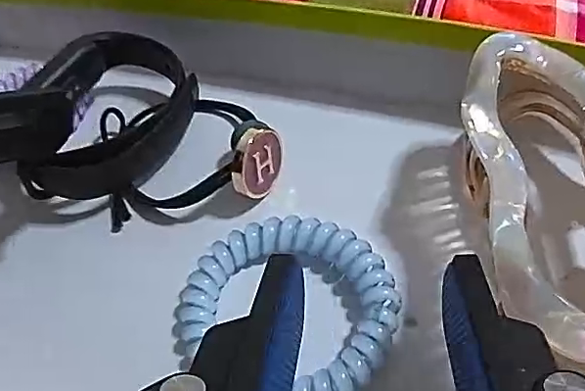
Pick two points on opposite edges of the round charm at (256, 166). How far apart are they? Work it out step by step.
Real size ≈ 2.1 cm
Opposite edges: (253, 198), (260, 127)
Apparent size = sqrt((260 - 253)^2 + (198 - 127)^2) = 71 px
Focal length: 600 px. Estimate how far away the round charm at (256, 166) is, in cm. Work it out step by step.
Depth = focal length * real size / apparent size = 600 * 2.1 / 71 = 17.7 cm
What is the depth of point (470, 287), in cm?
10.8
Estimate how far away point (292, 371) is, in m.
0.10
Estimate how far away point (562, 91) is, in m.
0.15
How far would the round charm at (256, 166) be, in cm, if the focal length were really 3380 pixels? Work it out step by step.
Depth = focal length * real size / apparent size = 3380 * 2.1 / 71 = 100.0 cm
